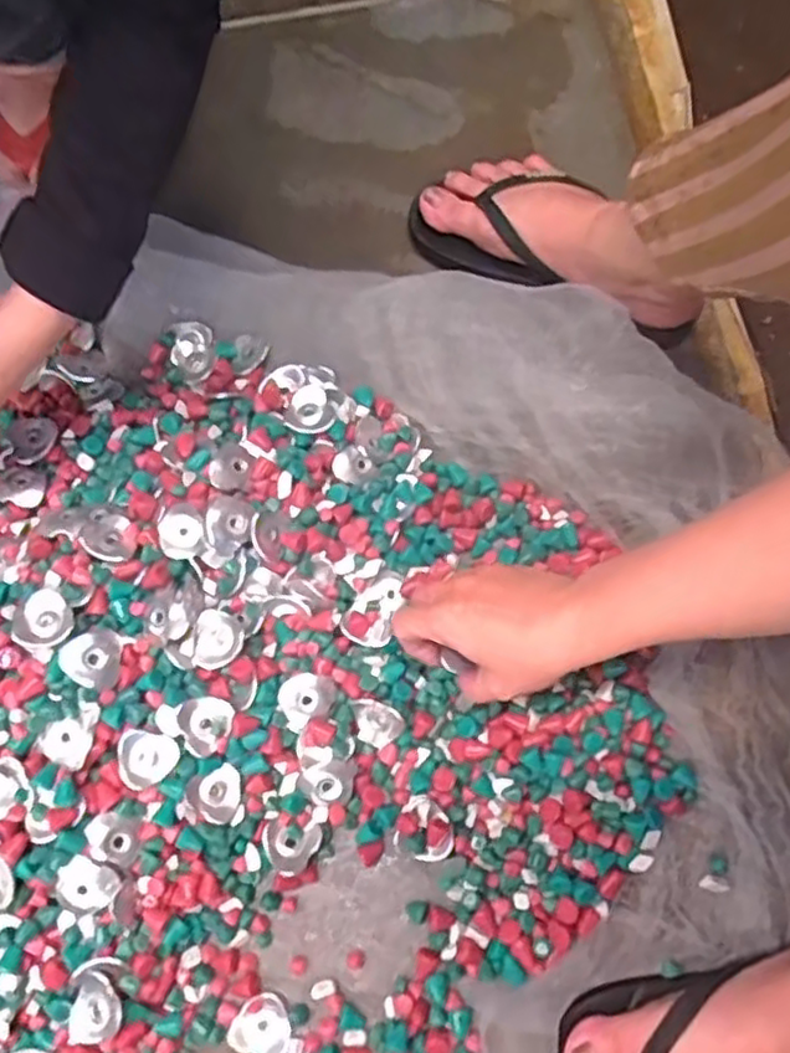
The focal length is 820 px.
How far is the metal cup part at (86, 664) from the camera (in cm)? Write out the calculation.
Opposite edges: (57, 659), (121, 659)
Real size ~ 4.0 cm
Apparent size = 121 - 57 = 64 px
Depth = focal length * real size / apparent size = 820 * 4.0 / 64 = 51.2 cm
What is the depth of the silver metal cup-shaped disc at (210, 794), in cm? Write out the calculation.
Opposite edges: (224, 763), (224, 825)
Real size ~ 3.9 cm
Apparent size = 825 - 763 = 62 px
Depth = focal length * real size / apparent size = 820 * 3.9 / 62 = 51.6 cm
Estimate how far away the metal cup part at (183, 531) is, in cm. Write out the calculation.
Opposite edges: (181, 503), (181, 560)
Real size ~ 3.7 cm
Apparent size = 560 - 503 = 57 px
Depth = focal length * real size / apparent size = 820 * 3.7 / 57 = 53.2 cm
